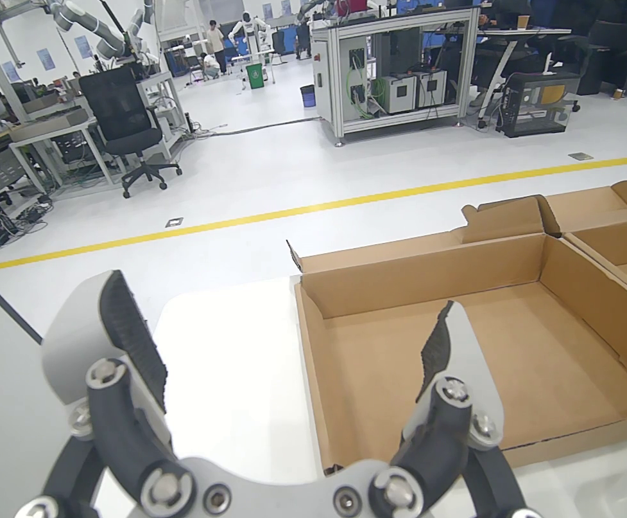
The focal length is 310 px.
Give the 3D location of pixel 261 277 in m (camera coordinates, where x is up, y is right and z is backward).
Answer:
(-0.100, -0.276, -1.621)

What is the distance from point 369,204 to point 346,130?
4.079ft

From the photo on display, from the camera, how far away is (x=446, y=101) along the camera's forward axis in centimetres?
311.3

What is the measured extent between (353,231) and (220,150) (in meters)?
2.281

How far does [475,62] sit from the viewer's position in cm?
300.4

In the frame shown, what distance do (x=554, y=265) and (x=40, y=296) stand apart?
2.419 metres

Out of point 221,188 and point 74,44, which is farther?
point 74,44

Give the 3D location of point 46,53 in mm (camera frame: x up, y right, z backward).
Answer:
(2489, -3177, -3348)

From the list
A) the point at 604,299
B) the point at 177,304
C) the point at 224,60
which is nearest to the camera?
the point at 604,299

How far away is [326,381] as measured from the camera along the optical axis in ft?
0.916

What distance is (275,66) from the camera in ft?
20.253

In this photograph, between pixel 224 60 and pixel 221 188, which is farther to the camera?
pixel 224 60

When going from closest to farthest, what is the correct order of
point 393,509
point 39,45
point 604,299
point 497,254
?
point 393,509 → point 604,299 → point 497,254 → point 39,45

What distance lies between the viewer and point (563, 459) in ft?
0.809

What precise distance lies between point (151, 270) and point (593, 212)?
193.2 centimetres

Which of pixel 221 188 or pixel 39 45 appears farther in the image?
pixel 39 45

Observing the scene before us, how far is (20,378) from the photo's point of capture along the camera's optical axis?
0.424m

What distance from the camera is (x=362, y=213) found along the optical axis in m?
2.025

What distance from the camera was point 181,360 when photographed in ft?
1.228

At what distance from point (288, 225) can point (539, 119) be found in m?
2.363

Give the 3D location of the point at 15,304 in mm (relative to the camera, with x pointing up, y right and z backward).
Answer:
(-276, -1884, -1674)

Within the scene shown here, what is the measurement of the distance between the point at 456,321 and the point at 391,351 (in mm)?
257

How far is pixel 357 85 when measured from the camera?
9.432ft
